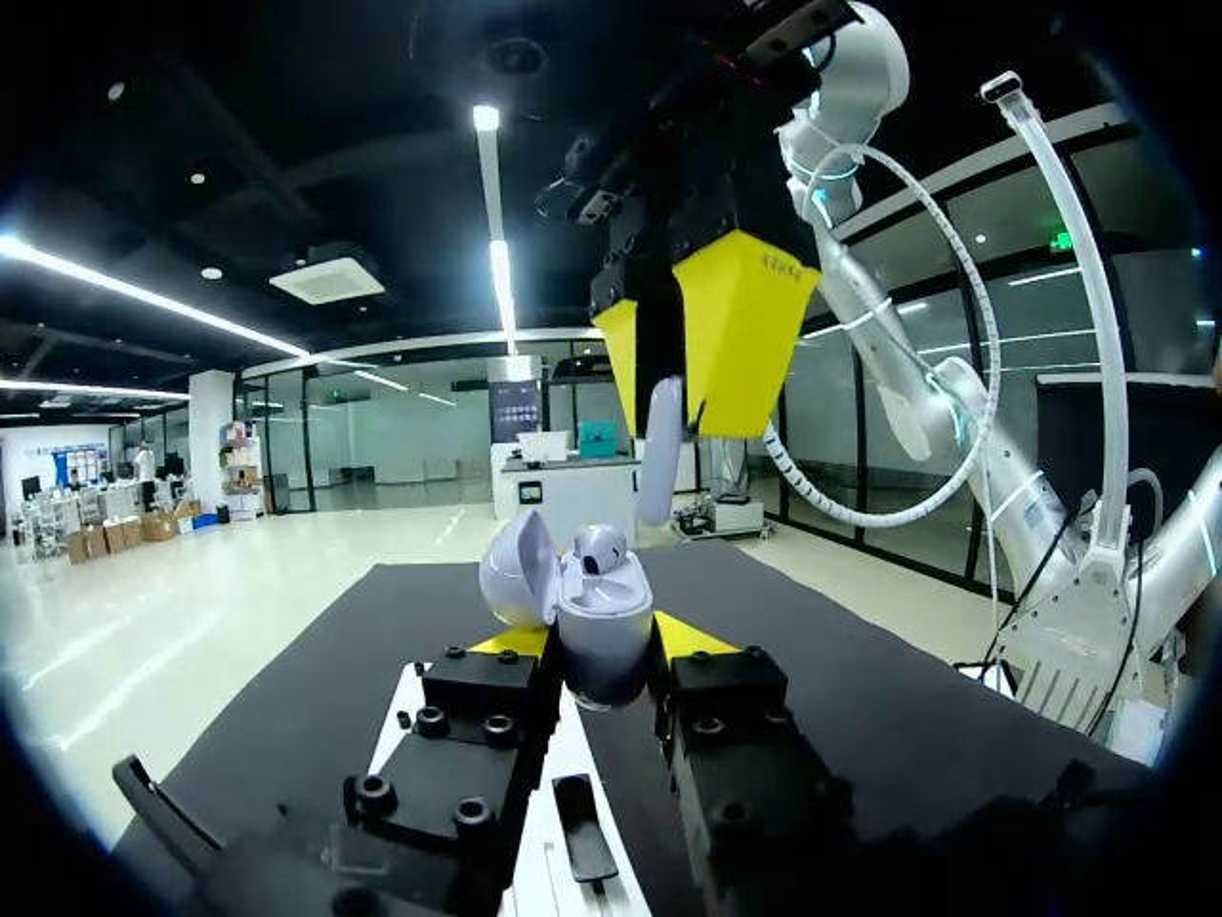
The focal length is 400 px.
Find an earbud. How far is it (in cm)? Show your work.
Position in the image: (600, 545)
Opposite edges: (601, 524), (601, 574)
Apparent span = 574 - 524 = 50 px
Real span ≈ 1.4 cm
Depth = focal length · real span / apparent span = 400 · 1.4 / 50 = 11.2 cm
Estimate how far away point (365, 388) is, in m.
4.420
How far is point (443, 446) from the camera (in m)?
4.609
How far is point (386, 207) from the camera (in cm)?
204.1
